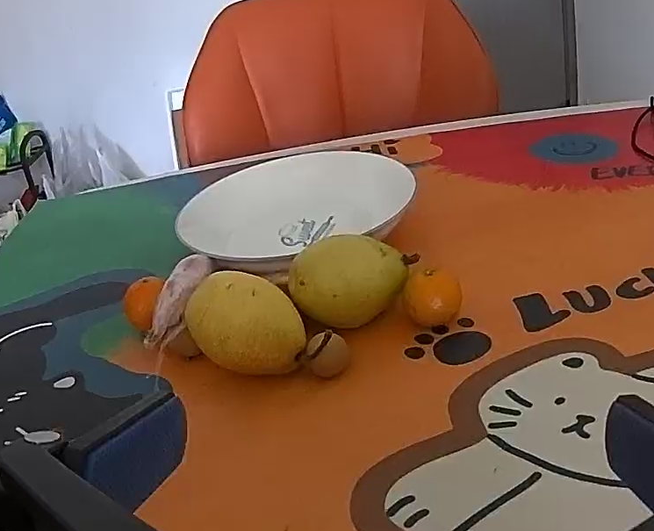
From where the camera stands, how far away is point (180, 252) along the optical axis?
1.911 feet

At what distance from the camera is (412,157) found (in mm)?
691

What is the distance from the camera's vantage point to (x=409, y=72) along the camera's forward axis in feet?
3.13

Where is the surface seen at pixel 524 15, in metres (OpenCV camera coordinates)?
(0.654, -0.844, 2.017)

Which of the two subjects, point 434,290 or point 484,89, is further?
point 484,89

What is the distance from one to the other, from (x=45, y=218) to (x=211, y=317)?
431 millimetres

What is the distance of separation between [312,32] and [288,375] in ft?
2.35

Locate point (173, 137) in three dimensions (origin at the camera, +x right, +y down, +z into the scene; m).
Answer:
(-0.521, -0.425, 2.130)

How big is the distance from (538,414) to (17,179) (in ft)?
6.95

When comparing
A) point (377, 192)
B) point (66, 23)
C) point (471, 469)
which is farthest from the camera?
point (66, 23)

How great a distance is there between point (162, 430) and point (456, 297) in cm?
31.1

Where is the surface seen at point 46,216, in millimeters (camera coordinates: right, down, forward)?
(-336, -56, 728)

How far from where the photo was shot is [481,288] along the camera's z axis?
0.45 meters

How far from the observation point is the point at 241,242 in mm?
558

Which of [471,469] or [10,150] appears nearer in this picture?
[471,469]

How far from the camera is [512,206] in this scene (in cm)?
55.1

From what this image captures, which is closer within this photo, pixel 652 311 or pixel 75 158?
pixel 652 311

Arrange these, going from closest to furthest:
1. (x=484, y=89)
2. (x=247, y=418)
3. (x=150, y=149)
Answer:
(x=247, y=418)
(x=484, y=89)
(x=150, y=149)

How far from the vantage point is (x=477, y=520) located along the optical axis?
0.934 feet

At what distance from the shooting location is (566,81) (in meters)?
2.13

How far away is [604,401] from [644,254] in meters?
0.17

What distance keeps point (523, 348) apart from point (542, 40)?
196.4 cm

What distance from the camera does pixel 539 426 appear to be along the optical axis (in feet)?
1.08
